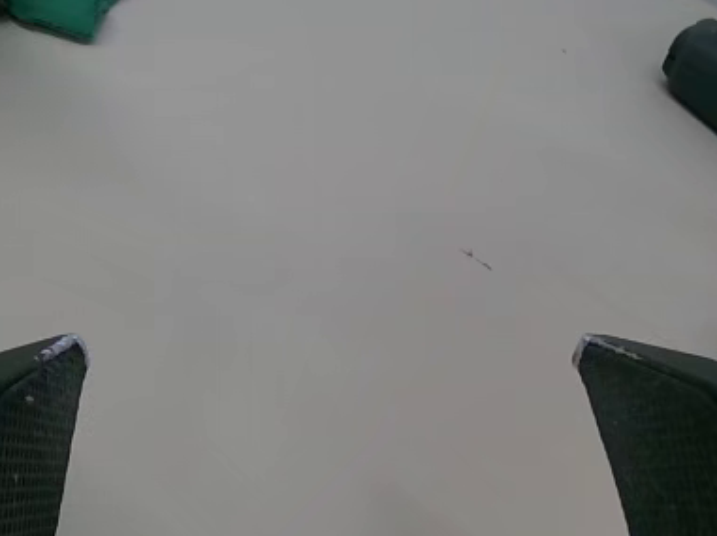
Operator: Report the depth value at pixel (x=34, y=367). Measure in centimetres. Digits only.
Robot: 8
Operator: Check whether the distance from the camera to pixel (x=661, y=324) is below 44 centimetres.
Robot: yep
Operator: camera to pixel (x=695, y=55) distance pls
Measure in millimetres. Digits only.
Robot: 404
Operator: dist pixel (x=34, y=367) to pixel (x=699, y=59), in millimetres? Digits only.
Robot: 404
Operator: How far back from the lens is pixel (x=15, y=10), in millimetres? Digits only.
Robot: 249
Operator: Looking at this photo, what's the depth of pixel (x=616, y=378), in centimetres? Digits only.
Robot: 10
